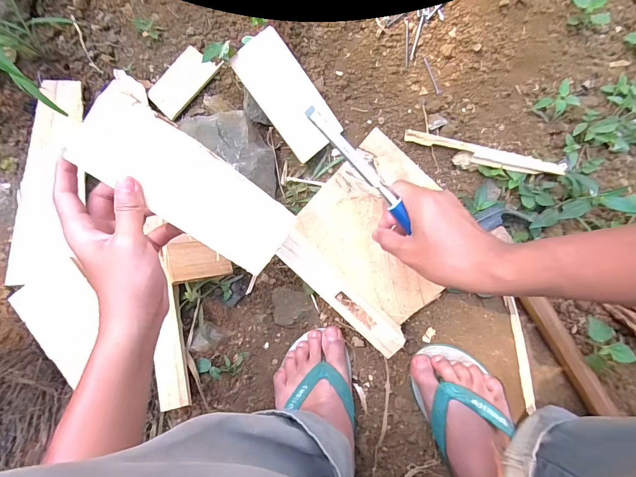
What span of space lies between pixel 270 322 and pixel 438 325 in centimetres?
23.3

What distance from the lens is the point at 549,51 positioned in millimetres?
474

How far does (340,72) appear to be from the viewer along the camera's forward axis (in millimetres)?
464

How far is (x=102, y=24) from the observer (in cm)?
56.2

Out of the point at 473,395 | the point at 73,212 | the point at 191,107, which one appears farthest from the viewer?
the point at 191,107

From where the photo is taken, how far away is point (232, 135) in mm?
455

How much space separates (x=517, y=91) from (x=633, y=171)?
18.7 cm

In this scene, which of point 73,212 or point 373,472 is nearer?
point 73,212

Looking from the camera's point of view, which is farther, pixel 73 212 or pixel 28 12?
pixel 28 12

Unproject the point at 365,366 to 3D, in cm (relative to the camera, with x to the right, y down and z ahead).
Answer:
(6.4, 17.4, 47.6)

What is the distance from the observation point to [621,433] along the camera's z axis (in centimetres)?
28.1

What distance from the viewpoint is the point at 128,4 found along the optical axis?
1.814 feet

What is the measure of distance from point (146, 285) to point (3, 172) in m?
0.455

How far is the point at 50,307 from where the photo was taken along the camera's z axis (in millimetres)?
472

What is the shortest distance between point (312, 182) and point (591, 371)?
41.1 cm

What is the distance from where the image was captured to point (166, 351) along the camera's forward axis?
45.3 centimetres

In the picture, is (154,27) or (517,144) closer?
(517,144)

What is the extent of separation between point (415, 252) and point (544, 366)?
0.275 m

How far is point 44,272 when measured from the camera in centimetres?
47.9

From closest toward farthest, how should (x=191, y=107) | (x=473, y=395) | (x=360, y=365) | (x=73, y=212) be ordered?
(x=73, y=212), (x=473, y=395), (x=360, y=365), (x=191, y=107)

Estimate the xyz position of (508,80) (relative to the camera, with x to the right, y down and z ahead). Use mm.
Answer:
(256, -212, 473)

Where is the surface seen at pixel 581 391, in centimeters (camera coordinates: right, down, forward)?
(31.3, 18.2, 41.7)

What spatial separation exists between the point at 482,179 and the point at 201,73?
1.422ft
